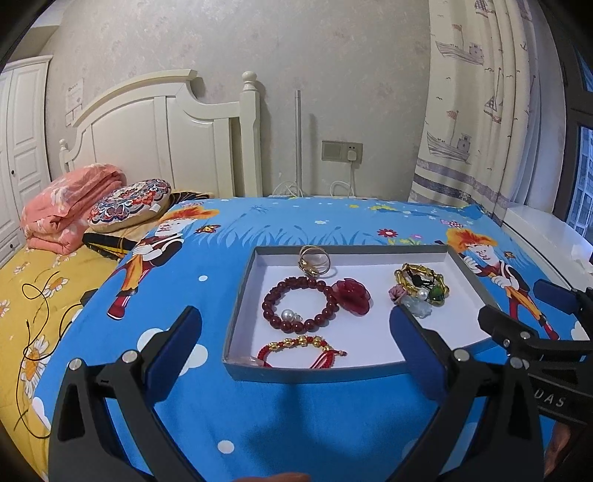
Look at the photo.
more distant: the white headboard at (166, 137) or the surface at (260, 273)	the white headboard at (166, 137)
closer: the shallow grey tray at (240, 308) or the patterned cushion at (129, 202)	the shallow grey tray
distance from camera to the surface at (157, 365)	6.3 cm
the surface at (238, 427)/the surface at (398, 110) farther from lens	the surface at (398, 110)
